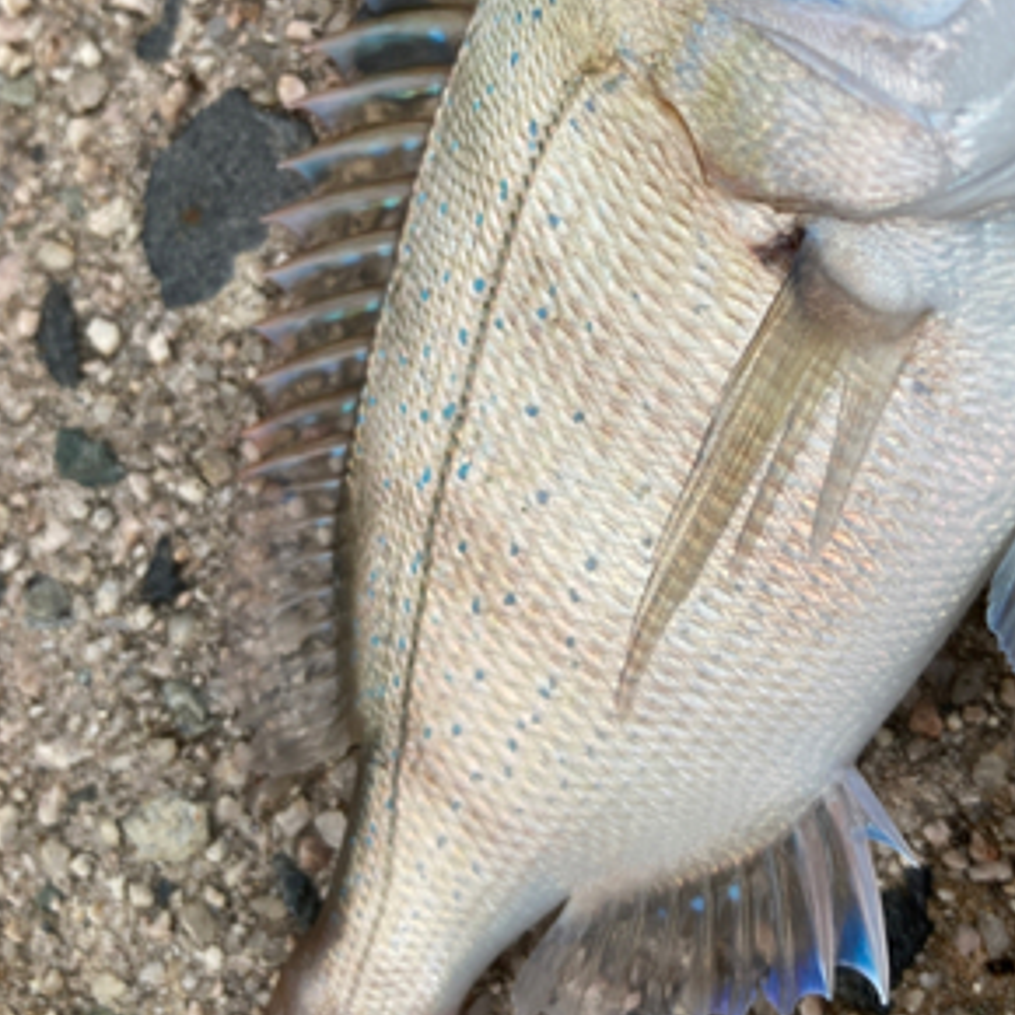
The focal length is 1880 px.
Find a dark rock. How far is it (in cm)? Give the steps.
Position in the image: (215, 194)
Edges: (162, 299), (264, 110)
Size in pixels = sqrt((264 - 162)**2 + (299 - 110)**2) = 215 px
Actual size ~ 2.0 cm
Distance from the camera = focal length * actual size / size in pixels = 1880 * 2.0 / 215 = 17.5 cm
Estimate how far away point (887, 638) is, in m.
0.14
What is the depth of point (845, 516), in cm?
13.1
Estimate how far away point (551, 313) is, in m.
0.13
